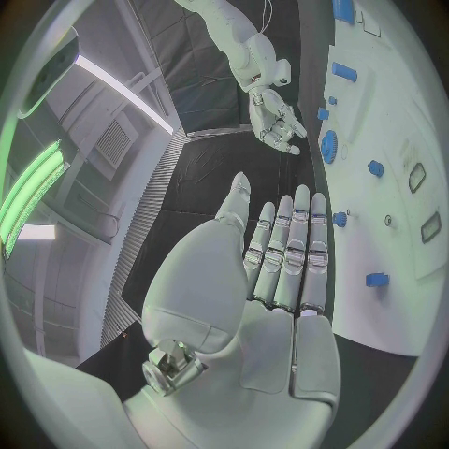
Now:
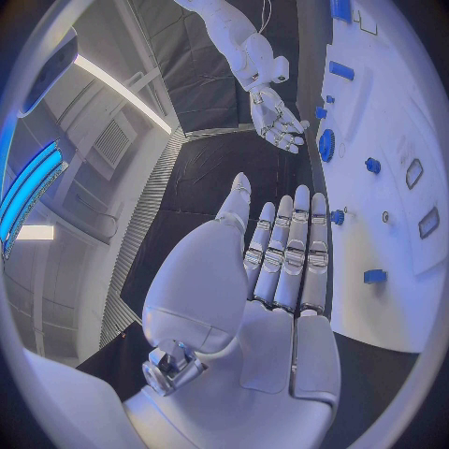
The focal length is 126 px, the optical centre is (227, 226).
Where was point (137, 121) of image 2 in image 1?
[138, 121]
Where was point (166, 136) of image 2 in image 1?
[167, 136]
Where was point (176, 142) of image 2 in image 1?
[178, 142]
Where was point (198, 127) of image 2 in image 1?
[200, 127]
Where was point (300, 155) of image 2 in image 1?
[302, 156]
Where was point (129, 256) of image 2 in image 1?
[131, 256]
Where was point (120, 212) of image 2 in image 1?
[121, 212]
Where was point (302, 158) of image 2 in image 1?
[304, 159]
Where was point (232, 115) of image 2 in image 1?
[233, 115]
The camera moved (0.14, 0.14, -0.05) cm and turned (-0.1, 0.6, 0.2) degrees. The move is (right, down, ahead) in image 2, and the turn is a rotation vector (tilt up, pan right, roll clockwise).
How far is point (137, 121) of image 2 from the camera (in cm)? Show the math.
In image 1: (138, 121)
Lens distortion: too large to triangulate
Depth by eye ≈ 166.4 cm
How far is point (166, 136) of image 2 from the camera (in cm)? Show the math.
In image 1: (167, 136)
Lens distortion: too large to triangulate
Depth by eye ≈ 187.2 cm
